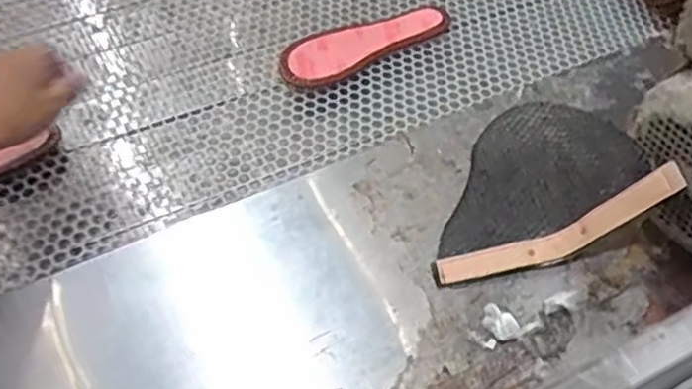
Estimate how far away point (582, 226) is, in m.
0.598
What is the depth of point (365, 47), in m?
0.849
